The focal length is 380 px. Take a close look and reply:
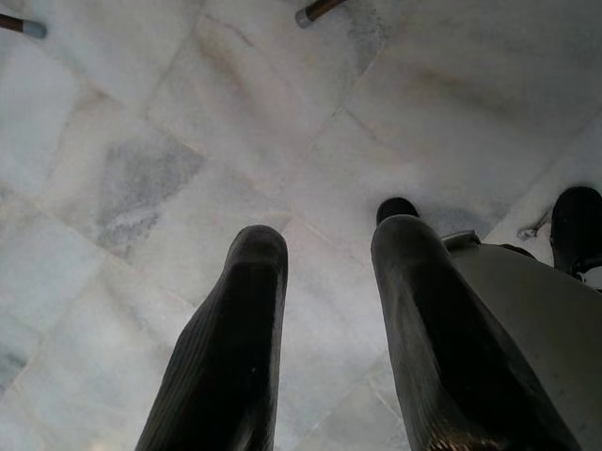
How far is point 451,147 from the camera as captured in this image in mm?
608

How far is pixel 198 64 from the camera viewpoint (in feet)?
2.110

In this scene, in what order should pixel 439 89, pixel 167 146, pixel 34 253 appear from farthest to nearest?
pixel 34 253 → pixel 167 146 → pixel 439 89

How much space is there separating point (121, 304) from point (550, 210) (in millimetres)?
770

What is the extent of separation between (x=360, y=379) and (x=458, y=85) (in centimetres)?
52.1

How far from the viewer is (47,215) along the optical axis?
720 mm

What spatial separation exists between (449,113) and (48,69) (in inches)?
27.92

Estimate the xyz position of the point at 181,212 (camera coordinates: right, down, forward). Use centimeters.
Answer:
(-21.9, -2.0, 68.3)

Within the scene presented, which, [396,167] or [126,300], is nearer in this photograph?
[396,167]

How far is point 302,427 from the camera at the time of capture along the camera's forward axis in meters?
0.704

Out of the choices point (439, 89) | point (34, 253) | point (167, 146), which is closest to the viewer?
point (439, 89)

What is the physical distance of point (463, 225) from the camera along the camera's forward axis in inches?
24.48

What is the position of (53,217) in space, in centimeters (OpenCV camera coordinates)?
(-47.5, -1.2, 71.9)

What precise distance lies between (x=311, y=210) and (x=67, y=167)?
0.461m

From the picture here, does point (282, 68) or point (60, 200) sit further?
point (60, 200)

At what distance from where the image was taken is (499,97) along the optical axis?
23.20 inches

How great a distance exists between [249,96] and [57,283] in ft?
1.699

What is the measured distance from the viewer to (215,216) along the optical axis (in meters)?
0.675

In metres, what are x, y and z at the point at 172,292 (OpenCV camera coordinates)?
(-0.243, 0.128, 0.707)

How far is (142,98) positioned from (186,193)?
0.181m

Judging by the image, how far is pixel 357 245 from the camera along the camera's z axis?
0.649 meters

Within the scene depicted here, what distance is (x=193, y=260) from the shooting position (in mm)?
693

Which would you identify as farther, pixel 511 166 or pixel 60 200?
pixel 60 200
